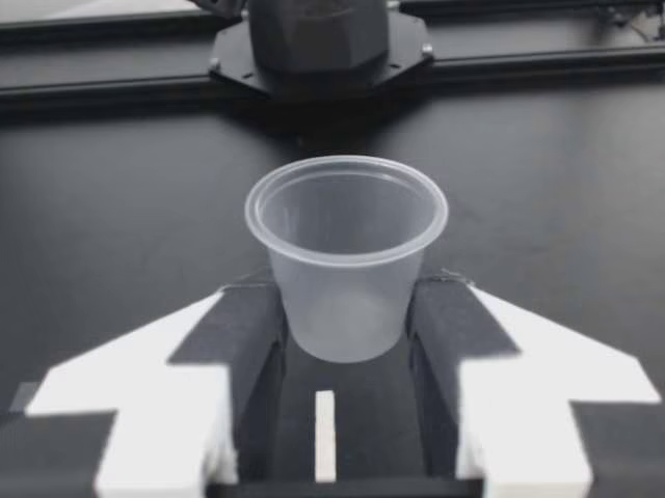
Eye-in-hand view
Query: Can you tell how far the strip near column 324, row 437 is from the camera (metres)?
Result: 0.308 m
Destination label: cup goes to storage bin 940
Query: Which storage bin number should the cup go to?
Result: Bin 940
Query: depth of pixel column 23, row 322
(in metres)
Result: 0.381 m
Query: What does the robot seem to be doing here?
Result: It seems to be grasping a clear plastic cup with its gripper.
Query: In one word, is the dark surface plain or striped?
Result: Plain
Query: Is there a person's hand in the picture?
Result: No, there isn't.
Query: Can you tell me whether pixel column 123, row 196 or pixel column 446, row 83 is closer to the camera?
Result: pixel column 123, row 196
